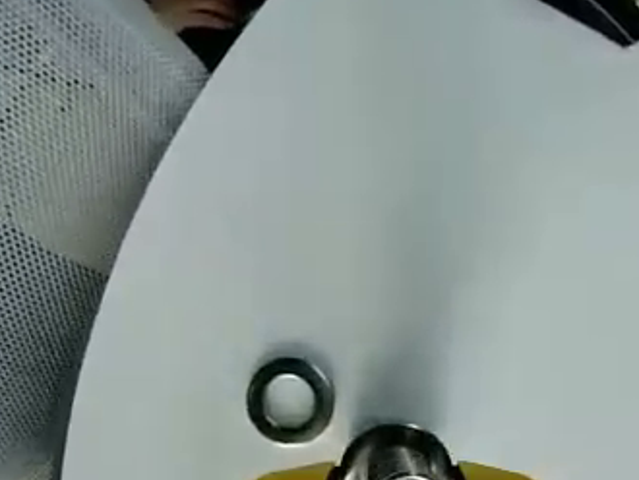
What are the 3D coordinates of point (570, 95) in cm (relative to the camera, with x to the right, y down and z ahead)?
(13.9, -8.8, 19.3)

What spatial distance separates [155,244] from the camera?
0.613 ft

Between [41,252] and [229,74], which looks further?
[229,74]

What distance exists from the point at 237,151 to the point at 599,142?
192 mm

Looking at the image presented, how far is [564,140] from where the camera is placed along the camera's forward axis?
183mm

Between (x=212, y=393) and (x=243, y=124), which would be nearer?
(x=212, y=393)

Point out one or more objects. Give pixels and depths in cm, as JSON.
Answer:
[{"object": "washer", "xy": [287, 397], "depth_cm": 15.8}, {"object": "white counter", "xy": [545, 208], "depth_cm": 17.3}, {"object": "threaded stud", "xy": [399, 477], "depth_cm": 8.6}]

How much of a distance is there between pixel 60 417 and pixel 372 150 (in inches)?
9.32

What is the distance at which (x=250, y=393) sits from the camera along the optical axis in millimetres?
159

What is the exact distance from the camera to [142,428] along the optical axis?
0.526ft

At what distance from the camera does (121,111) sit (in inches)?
7.70

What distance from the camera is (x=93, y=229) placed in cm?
20.5

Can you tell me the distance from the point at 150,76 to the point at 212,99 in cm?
3.9

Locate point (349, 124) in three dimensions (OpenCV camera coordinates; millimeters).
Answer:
(14, -57, 196)

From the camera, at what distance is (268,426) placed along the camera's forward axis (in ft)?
0.50

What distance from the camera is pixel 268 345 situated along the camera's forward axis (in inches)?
6.55

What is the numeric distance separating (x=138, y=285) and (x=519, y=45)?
248 millimetres
